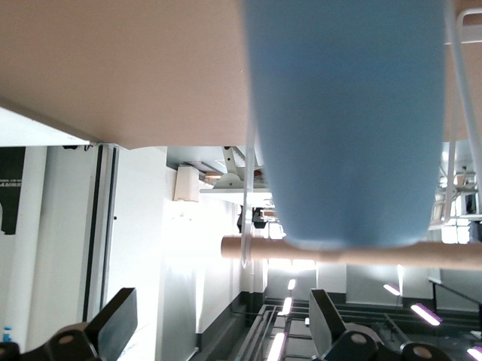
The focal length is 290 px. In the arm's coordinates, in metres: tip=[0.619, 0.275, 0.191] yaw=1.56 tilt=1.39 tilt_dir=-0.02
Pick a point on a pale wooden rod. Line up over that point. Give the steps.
Pale wooden rod: pixel (248, 247)
Spot straight below the gripper: (225, 251)
Offset right in the picture ≈ 0.013 m
Offset up in the picture ≈ 0.006 m
Picture right, in the arm's axes = (cos(yaw), sin(yaw)) = (cos(1.56), sin(1.56)) = (0.011, 1.000)
Picture up, in the arm's axes = (-sin(yaw), cos(yaw)) = (-1.000, 0.011)
Move = offset right · picture right + offset up · picture up = 0.013 · (0.011, 1.000) + 0.006 · (-1.000, 0.011) = (-0.006, 0.013) m
Target = tip + move = (0.619, 0.275) + (-0.006, 0.013) = (0.613, 0.288) m
Length of the move = √((-0.006)² + 0.013²) = 0.014 m
Lined up already (within 0.02 m)? 0.014 < 0.02, so yes
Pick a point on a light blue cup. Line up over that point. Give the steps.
Light blue cup: pixel (346, 120)
Spot straight below the gripper: (225, 251)
Offset right in the picture ≈ 0.061 m
Offset up in the picture ≈ 0.029 m
Picture right, in the arm's axes = (cos(yaw), sin(yaw)) = (cos(1.56), sin(1.56)) = (0.011, 1.000)
Picture up, in the arm's axes = (-sin(yaw), cos(yaw)) = (-1.000, 0.011)
Move = offset right · picture right + offset up · picture up = 0.061 · (0.011, 1.000) + 0.029 · (-1.000, 0.011) = (-0.028, 0.061) m
Target = tip + move = (0.619, 0.275) + (-0.028, 0.061) = (0.591, 0.336) m
Length of the move = √((-0.028)² + 0.061²) = 0.067 m
Lined up already (within 0.02 m)? 0.067 ≥ 0.02, so no
